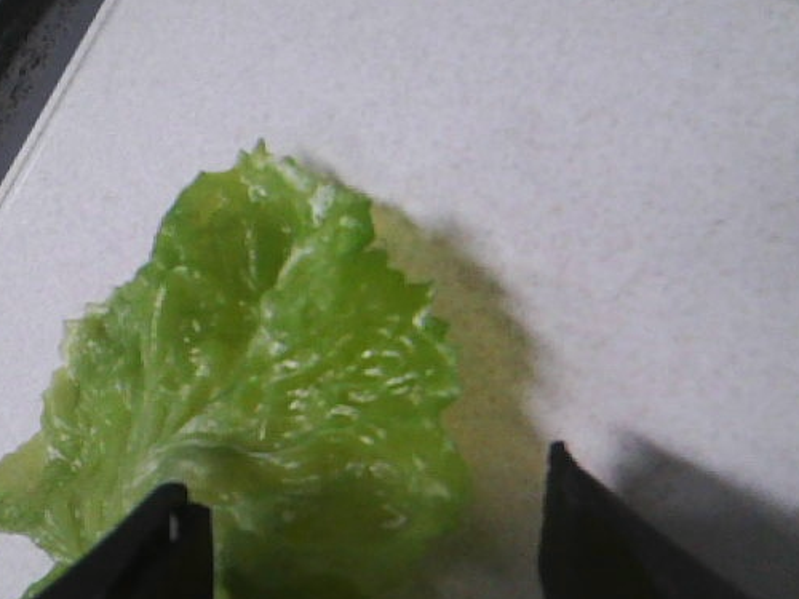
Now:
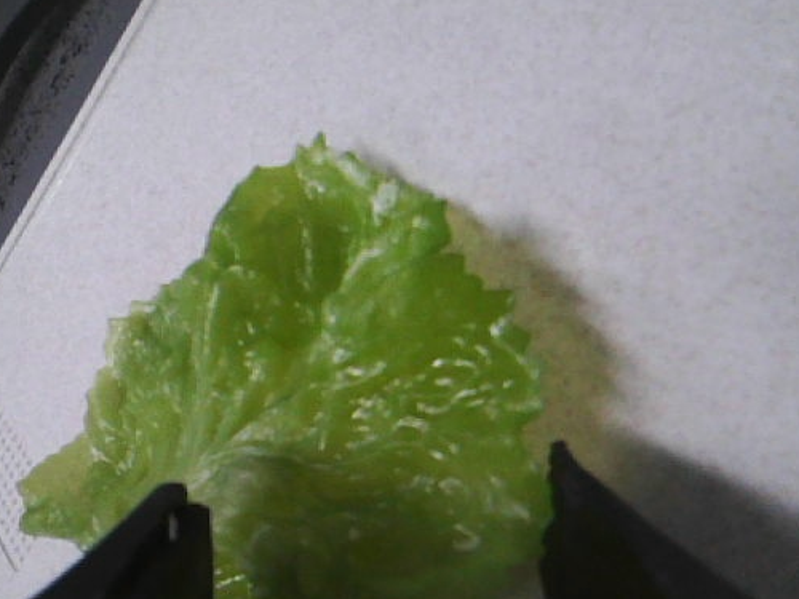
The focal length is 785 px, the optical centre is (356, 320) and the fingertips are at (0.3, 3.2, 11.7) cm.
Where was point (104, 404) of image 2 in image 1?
[60, 404]
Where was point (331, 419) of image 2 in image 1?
[270, 410]
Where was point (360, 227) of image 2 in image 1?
[300, 228]
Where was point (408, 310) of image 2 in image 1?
[336, 304]
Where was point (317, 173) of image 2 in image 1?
[259, 177]
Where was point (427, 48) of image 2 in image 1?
[362, 59]
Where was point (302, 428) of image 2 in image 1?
[244, 420]
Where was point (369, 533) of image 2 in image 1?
[303, 515]
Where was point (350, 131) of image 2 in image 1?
[292, 138]
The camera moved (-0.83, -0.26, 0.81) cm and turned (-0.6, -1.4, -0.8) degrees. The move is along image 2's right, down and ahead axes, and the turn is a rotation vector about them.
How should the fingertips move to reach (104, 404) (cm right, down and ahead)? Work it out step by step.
Same point in image 1: (60, 404)
Lens distortion: small
With the camera's turn undone = (60, 404) rotated by (0.6, 1.4, 0.8) degrees = (81, 391)
Parallax in x = 81 - 104 = -23 px
Pixels from centre = 81 - 356 = -275 px
Depth = (focal length × move right - pixels from centre × move ahead) / parallax = (785 × (-0.83) - (-275) × 0.81) / (-23) = (-651.55 - (-222.75)) / (-23) = -428.8 / (-23) = 18.6 cm
Right of the camera = (x - centre x) × depth / focal length = (104 - 356) × 18.6 / 785 = -6.0 cm
Down from the camera = (y - centre y) × depth / focal length = (404 - 320) × 18.6 / 785 = 2.0 cm
Offset = (right, down, depth) - fingertips = (-6.0, 2.0, 18.6) - (0.3, 3.2, 11.7) = (-6.3, -1.2, 6.9) cm
Between the fingers? no
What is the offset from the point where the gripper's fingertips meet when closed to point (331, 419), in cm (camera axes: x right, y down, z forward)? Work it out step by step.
Same point in image 1: (270, 410)
Lens distortion: small
With the camera's turn undone = (270, 410) rotated by (0.6, 1.4, 0.8) degrees = (288, 400)
Parallax in x = 288 - 331 = -43 px
Pixels from centre = 288 - 356 = -68 px
Depth = (focal length × move right - pixels from centre × move ahead) / parallax = (785 × (-0.83) - (-68) × 0.81) / (-43) = (-651.55 - (-55.08)) / (-43) = -596.47 / (-43) = 13.9 cm
Right of the camera = (x - centre x) × depth / focal length = (331 - 356) × 13.9 / 785 = -0.4 cm
Down from the camera = (y - centre y) × depth / focal length = (419 - 320) × 13.9 / 785 = 1.8 cm
Offset = (right, down, depth) - fingertips = (-0.4, 1.8, 13.9) - (0.3, 3.2, 11.7) = (-0.7, -1.4, 2.2) cm
Between the fingers? no
